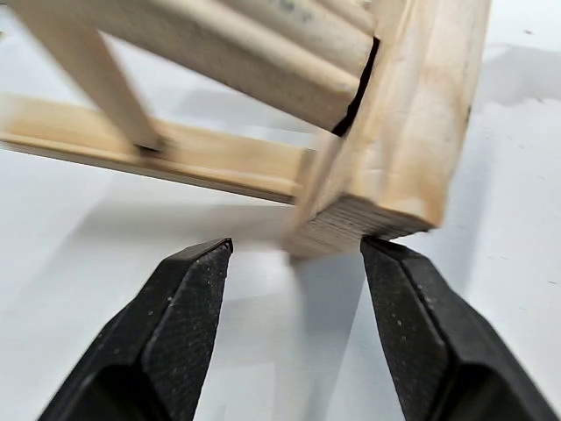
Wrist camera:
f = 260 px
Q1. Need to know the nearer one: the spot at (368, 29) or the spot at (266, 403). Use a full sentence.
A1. Of the spot at (368, 29) and the spot at (266, 403), the shallower in depth is the spot at (368, 29).

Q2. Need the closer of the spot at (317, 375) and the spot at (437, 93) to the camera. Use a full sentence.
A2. Comparing how far the spot at (317, 375) and the spot at (437, 93) are from the camera, the nearer is the spot at (437, 93).

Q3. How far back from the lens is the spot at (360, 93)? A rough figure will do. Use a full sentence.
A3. The spot at (360, 93) lies at roughly 0.08m from the camera.

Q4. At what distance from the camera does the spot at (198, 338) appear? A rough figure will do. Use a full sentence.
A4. The estimated depth of the spot at (198, 338) from the camera is 0.07m.

